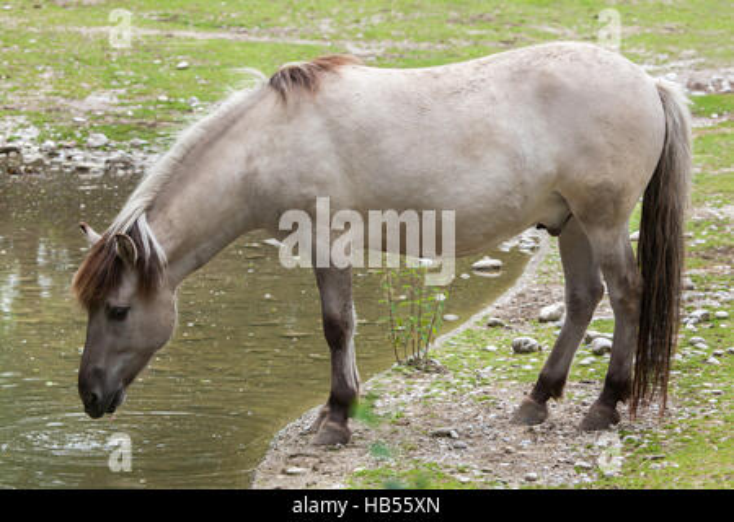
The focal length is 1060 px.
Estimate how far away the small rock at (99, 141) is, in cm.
1706.2
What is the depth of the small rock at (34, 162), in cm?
1607.8
